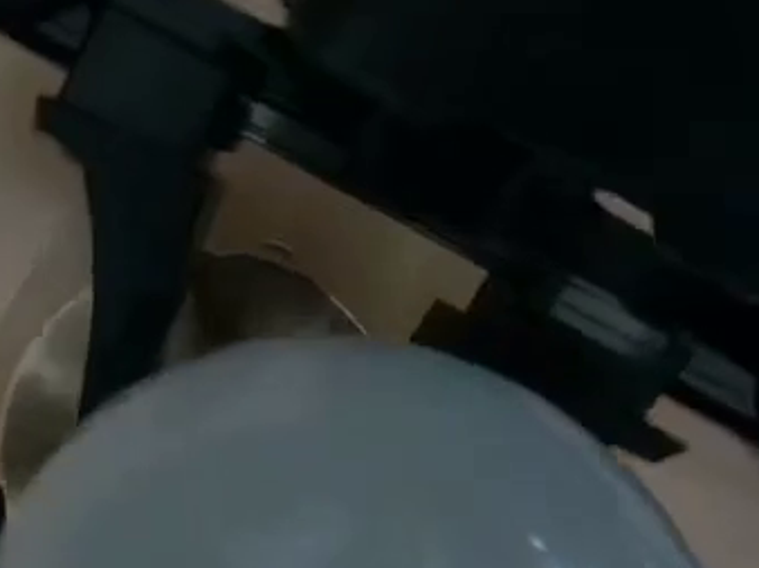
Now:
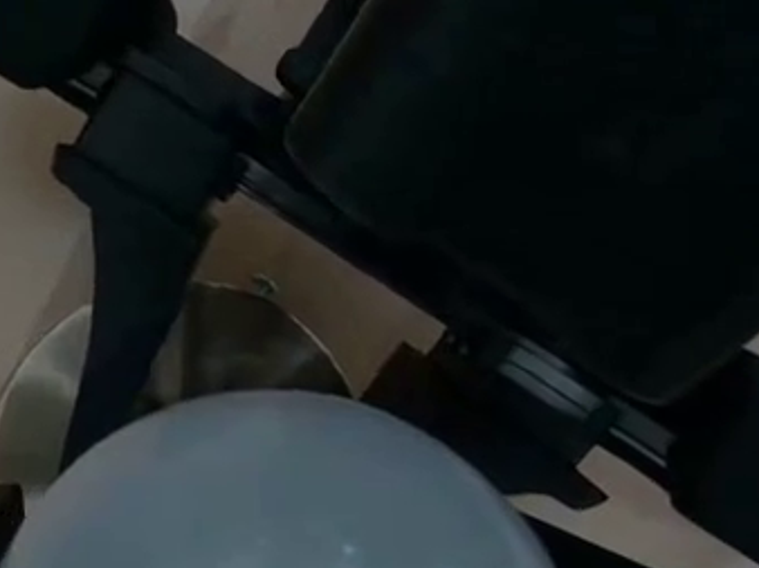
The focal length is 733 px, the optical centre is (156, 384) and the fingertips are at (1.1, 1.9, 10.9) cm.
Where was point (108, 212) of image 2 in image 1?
[103, 163]
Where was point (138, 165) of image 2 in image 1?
[130, 111]
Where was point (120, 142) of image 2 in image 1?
[109, 88]
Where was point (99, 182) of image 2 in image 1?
[90, 132]
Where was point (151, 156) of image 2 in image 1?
[144, 100]
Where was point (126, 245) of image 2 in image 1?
[125, 198]
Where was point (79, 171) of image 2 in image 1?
[67, 122]
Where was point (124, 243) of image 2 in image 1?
[123, 196]
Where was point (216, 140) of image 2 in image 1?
[214, 75]
